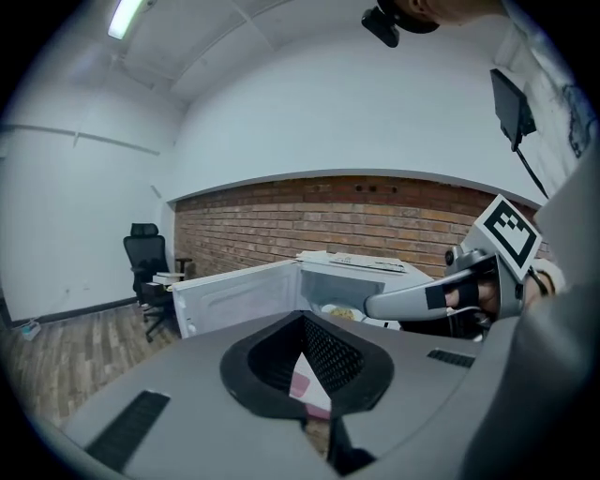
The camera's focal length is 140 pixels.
What is the distance between the camera and pixel (413, 308), in m? No need to be exact. Number only. 0.10
depth from camera for pixel (168, 243)
I need it in m. No need to be exact. Number only. 1.62
Is pixel (407, 317) at a shallower depth than pixel (427, 194)? Write 1 for yes and 0 for no. 1
Which has more distance from the camera: pixel (207, 292) or pixel (380, 235)? pixel (380, 235)
Checking: how far is pixel (252, 209) from my camera right now, in m? No need to be exact. Number only. 1.03
Estimate the real-world distance between pixel (413, 308) and pixel (380, 235). I need it in m. No need to be exact. Number only. 0.68
How far would I have to move to get from pixel (427, 194) to pixel (207, 292) in a straight line, in m? No need to be exact. Number only. 0.97
